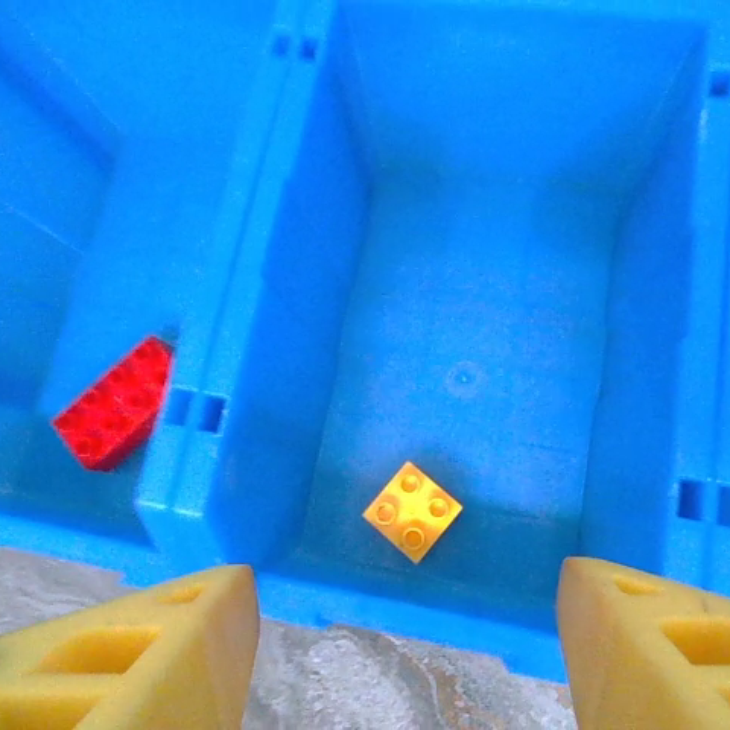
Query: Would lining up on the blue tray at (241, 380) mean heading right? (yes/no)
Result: no
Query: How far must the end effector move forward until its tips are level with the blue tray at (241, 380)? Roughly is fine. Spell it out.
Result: four inches
